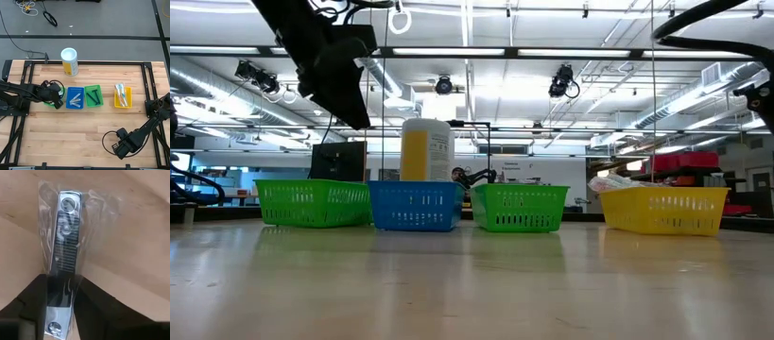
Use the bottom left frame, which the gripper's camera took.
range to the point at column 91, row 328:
8 cm
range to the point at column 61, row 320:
10 cm
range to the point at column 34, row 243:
10 cm
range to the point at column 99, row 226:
10 cm
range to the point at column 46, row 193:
9 cm
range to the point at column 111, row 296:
8 cm
